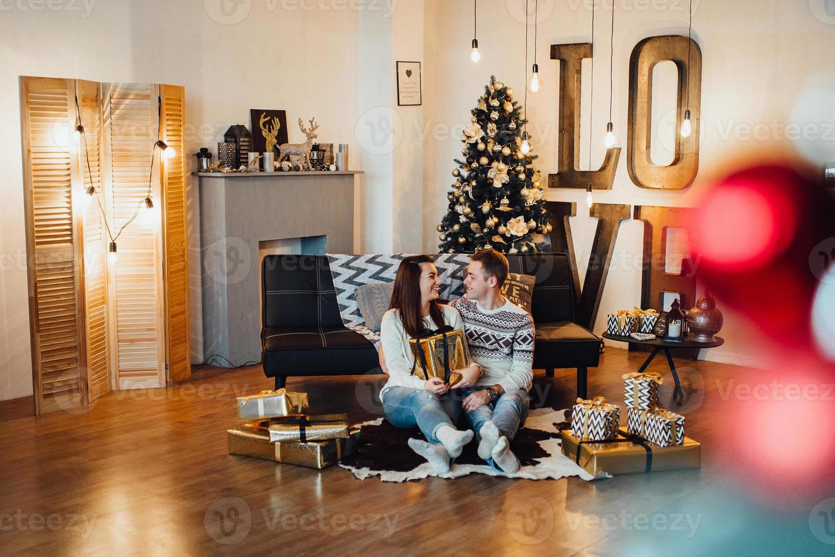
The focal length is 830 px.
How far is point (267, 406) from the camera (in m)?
3.89
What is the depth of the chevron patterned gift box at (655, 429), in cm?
371.3
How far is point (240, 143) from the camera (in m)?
5.70
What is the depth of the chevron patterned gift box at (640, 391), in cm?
404.3
